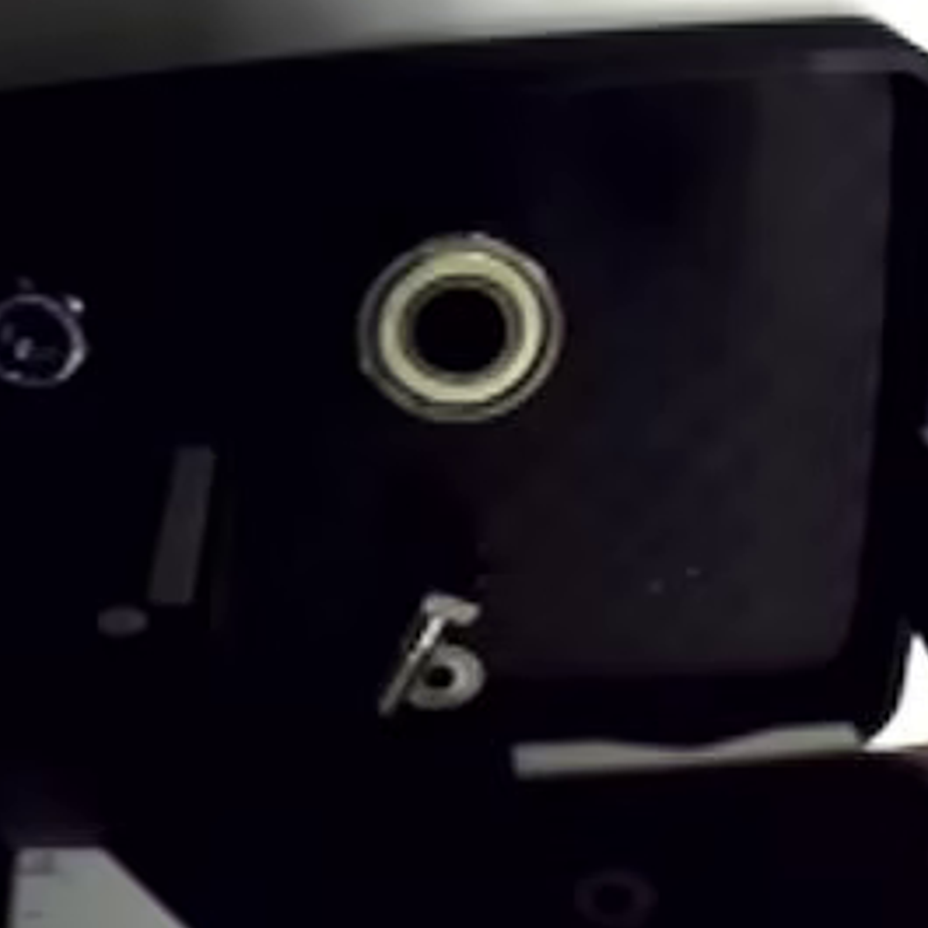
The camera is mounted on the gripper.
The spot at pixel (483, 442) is 0 cm above the work surface.
